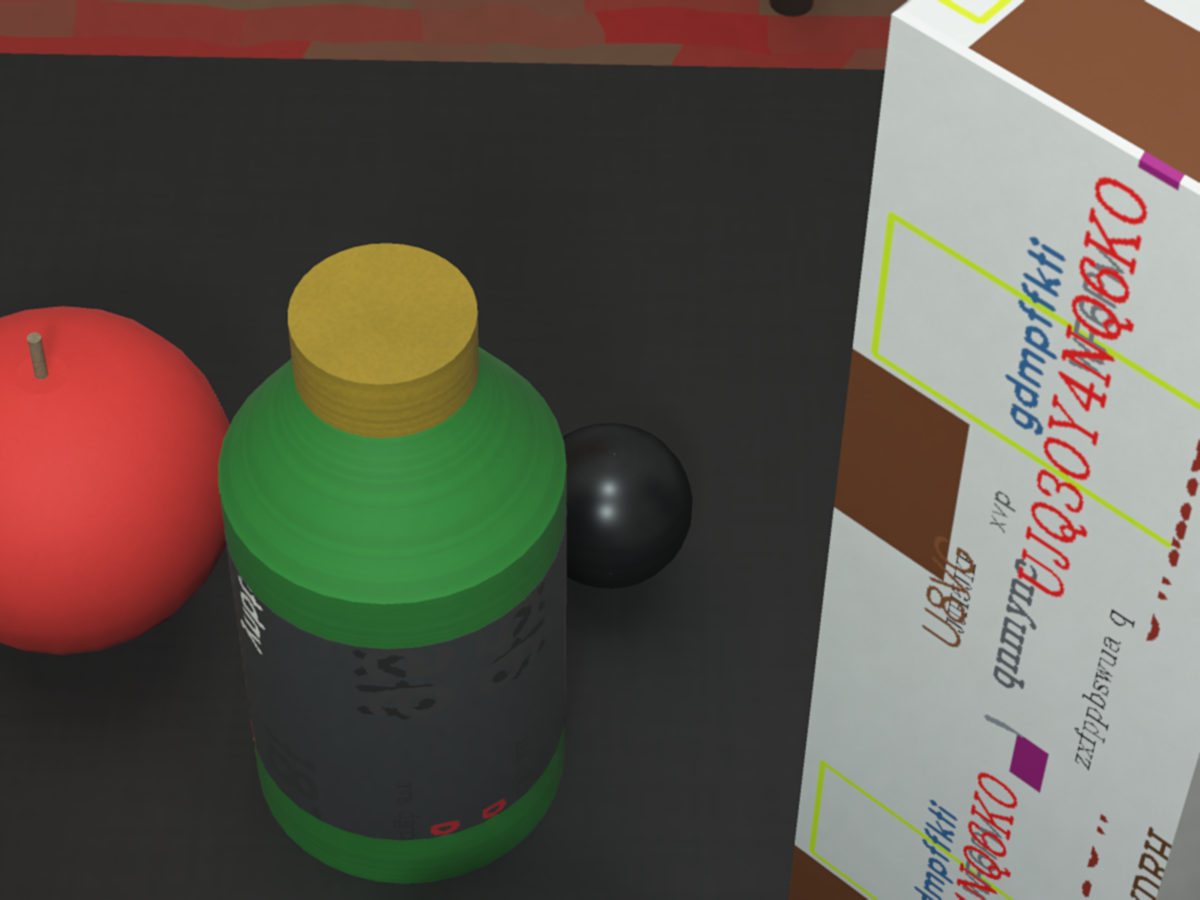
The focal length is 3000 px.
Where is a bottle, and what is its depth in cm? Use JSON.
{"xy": [399, 575], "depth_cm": 48.4}
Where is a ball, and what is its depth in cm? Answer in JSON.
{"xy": [622, 505], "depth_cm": 57.2}
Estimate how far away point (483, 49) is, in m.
1.856
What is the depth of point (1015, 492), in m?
0.423
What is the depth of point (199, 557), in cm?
56.1
